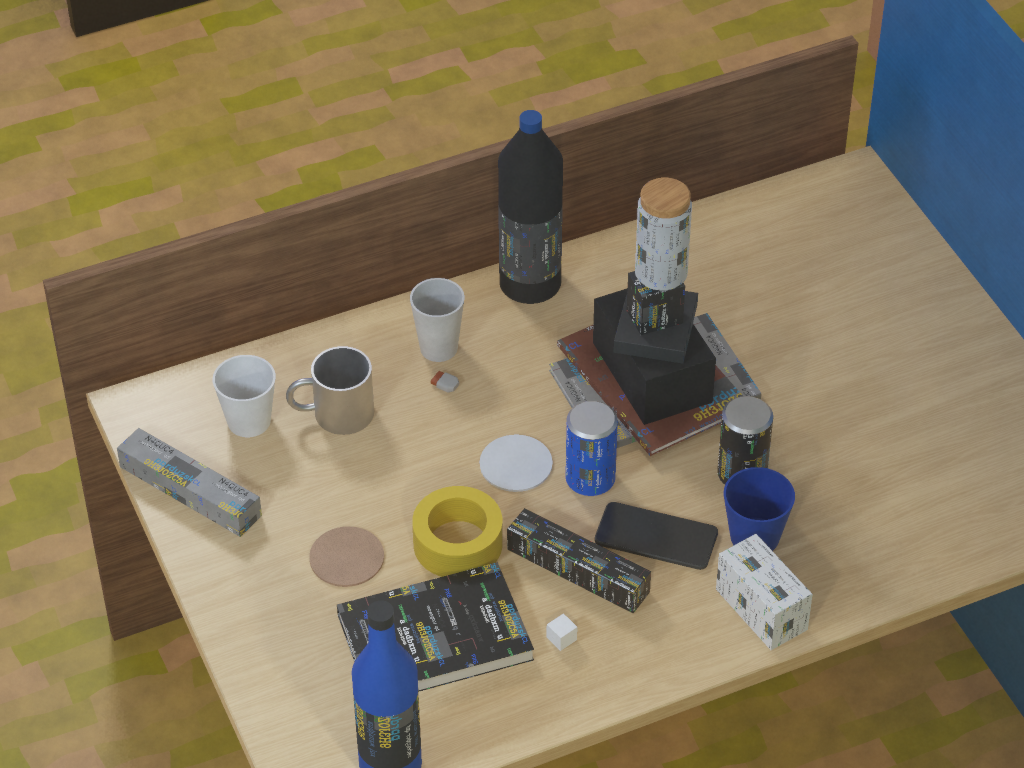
**Which has more distance from the camera: the bottle @ (386, 697) or the mug @ (339, 390)?**
the mug

**Determine whether the can @ (591, 448) is located at a distance greater than 7 metres from the camera.**
no

**Which is the more distant of point (868, 309) and point (369, 680)?**
point (868, 309)

**Tell me the distance from the viewpoint to point (751, 542).**
3.30 metres

**Which of point (993, 732) or point (367, 550) is the shorter distance from the camera?**
point (367, 550)

**What's the depth to point (582, 386)?**
3.57 metres

**Any idea how far point (868, 309) is from the bottle @ (386, 697)?**
1.04 metres

**Estimate the distance between the camera and point (250, 361).**
3.51 metres

